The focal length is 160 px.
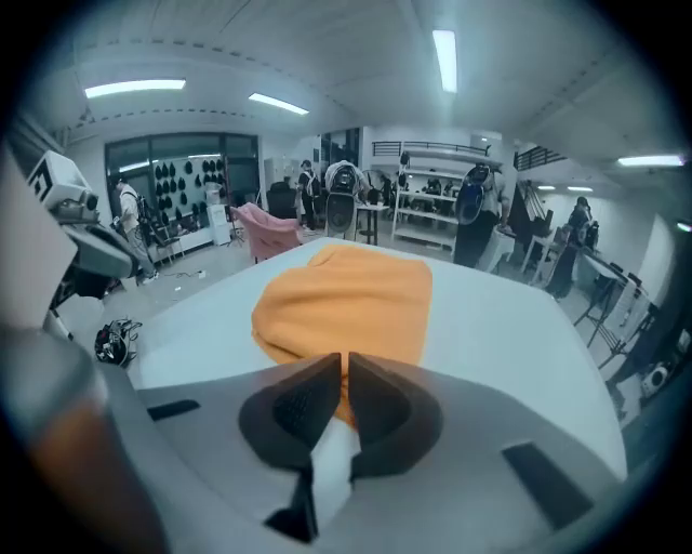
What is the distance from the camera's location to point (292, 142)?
3.868 m

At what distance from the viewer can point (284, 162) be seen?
356.1cm

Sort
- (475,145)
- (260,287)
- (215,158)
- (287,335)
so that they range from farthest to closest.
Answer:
(475,145) > (215,158) > (260,287) > (287,335)

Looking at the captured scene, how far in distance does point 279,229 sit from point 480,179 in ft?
7.194

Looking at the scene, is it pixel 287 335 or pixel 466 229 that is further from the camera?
pixel 466 229

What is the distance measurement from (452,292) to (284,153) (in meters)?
5.299

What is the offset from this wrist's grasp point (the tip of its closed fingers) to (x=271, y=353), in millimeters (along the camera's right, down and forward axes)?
(-74, 35, 56)

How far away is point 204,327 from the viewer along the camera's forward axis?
19.7cm

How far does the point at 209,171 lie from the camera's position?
2663mm

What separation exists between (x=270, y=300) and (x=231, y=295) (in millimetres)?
169

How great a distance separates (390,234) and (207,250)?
13.253ft

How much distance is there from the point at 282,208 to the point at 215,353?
2635 mm

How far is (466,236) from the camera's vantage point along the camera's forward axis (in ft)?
5.543

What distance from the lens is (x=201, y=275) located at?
185.3 cm

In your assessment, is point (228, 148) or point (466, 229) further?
point (228, 148)

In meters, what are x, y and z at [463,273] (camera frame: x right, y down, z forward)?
(0.320, -0.003, 0.386)

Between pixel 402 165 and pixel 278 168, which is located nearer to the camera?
pixel 402 165

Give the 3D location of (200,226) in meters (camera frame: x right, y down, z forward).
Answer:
(-3.240, -1.071, 2.876)

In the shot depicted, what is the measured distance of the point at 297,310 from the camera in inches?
6.70

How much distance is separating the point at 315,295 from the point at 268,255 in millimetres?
1760

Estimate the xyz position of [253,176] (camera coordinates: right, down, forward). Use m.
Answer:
(-2.425, -2.586, 3.621)

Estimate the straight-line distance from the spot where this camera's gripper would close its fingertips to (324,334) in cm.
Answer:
5.0

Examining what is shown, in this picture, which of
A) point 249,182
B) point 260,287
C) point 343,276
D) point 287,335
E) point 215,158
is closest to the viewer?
point 287,335

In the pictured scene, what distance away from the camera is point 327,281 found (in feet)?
0.637

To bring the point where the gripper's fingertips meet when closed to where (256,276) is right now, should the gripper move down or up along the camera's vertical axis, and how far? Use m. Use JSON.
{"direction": "up", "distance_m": 0.048}

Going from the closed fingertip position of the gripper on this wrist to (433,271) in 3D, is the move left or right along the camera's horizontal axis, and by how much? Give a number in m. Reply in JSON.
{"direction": "right", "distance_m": 0.233}

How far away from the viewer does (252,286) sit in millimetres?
306
